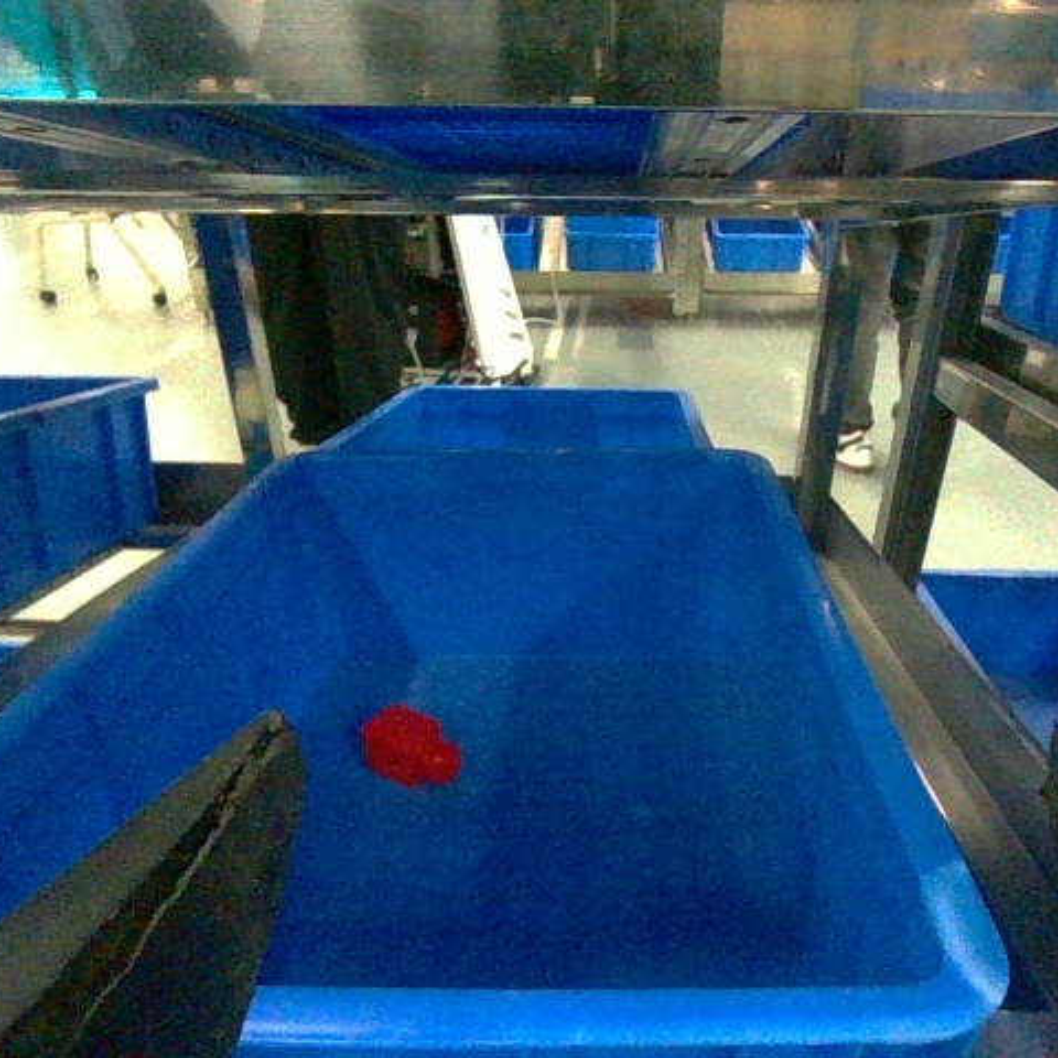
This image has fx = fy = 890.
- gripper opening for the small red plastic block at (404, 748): 2 inches
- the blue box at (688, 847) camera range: 19 inches
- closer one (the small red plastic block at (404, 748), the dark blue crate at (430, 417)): The small red plastic block
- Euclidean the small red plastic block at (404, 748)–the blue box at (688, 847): 7 inches
